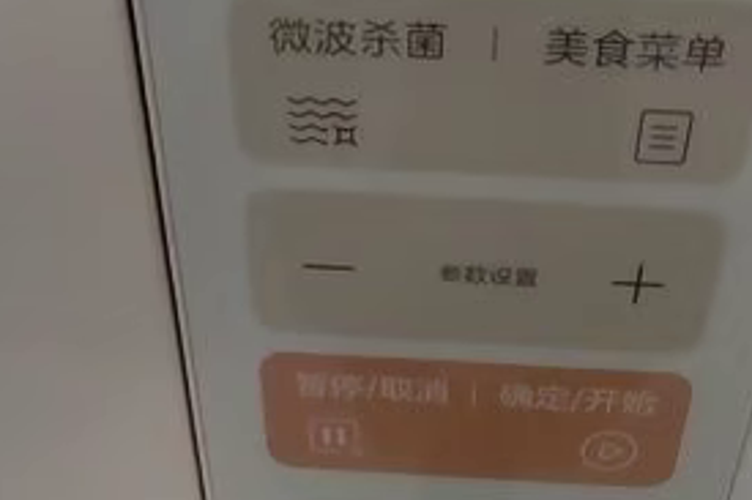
Input: How far is the button located at column 362, row 266 from me, looking through this camera? Give it in inches. Round it.
Output: 5 inches
Input: how long is the button located at column 362, row 266
Give it in inches. Round it.
Output: 2 inches
